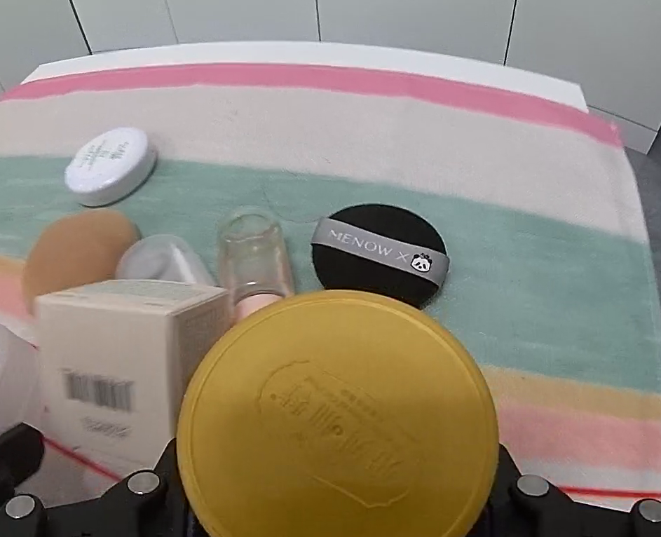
<question>What depth does the camera see the spot at (595, 355) at? Answer in centimetres. A rough figure will do. Reply in plain English.</question>
<answer>The spot at (595, 355) sits 16cm from the camera.</answer>
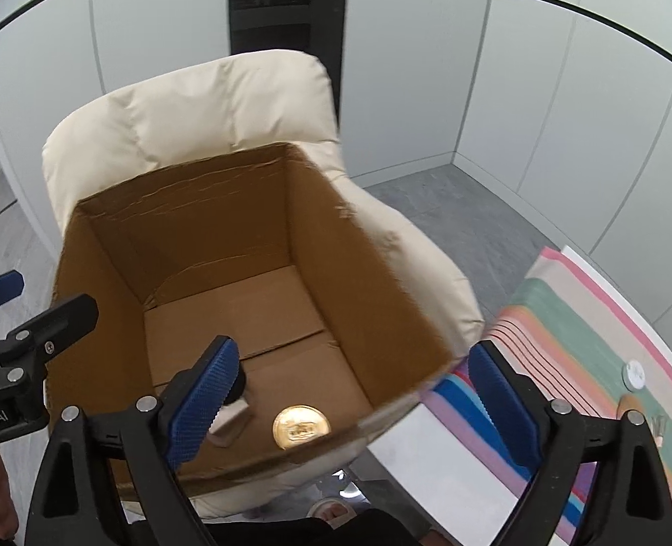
<question>What depth does the camera see the spot at (256, 30) at? Answer in centimetres. A rough figure will do. Reply in plain English.</question>
<answer>The spot at (256, 30) sits 194cm from the camera.</answer>
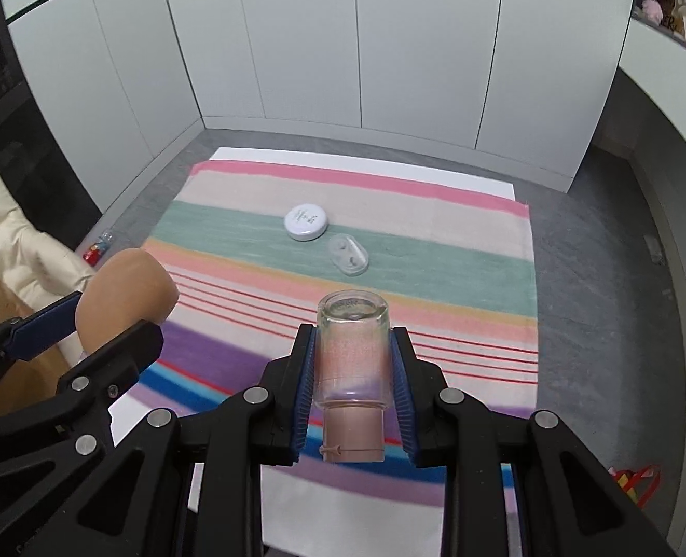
<question>What depth does the camera see the spot at (458, 413) at? Answer in centimetres. A rough figure will do. Reply in plain English.</question>
<answer>The spot at (458, 413) sits 7cm from the camera.</answer>
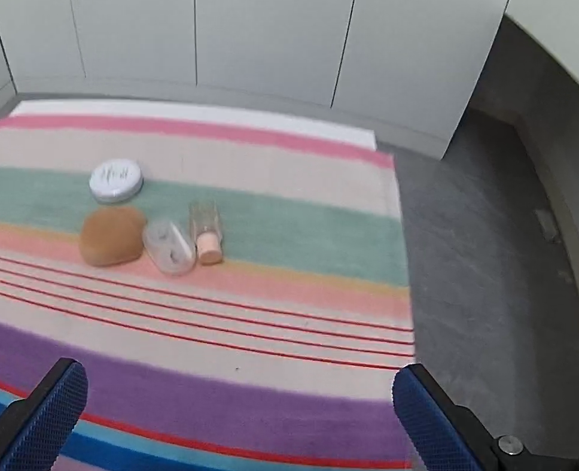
<question>What depth does the camera see the spot at (420, 179) at? Answer in centimetres. A rough figure will do. Reply in plain English.</question>
<answer>The spot at (420, 179) sits 119cm from the camera.</answer>
